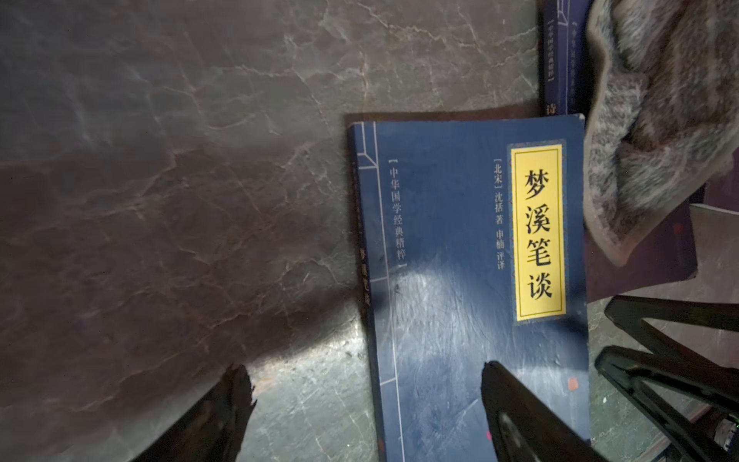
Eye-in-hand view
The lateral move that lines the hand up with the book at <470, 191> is 5.3 centimeters right.
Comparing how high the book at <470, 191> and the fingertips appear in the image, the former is higher.
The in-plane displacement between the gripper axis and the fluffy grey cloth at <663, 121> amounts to 17.6 centimeters right and 7.2 centimeters up.
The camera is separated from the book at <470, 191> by 13.2 centimeters.
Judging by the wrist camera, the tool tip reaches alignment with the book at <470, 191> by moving up.
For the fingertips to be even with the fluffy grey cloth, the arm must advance 10.1 centimeters.
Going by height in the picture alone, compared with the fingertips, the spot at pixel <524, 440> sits lower.
